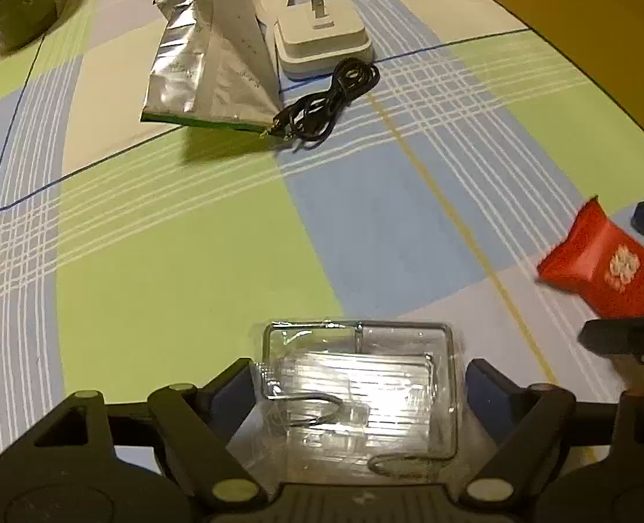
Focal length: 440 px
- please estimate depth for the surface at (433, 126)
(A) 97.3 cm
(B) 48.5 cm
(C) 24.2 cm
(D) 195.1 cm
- (C)
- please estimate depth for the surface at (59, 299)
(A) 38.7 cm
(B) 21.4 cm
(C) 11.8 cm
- (B)
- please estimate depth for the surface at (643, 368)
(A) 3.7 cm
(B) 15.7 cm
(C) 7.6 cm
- (B)
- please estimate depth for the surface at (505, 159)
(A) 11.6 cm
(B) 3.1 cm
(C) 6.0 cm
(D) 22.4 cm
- (D)
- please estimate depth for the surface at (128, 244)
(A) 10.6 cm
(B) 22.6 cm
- (B)
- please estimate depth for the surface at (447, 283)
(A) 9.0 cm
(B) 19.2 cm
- (B)
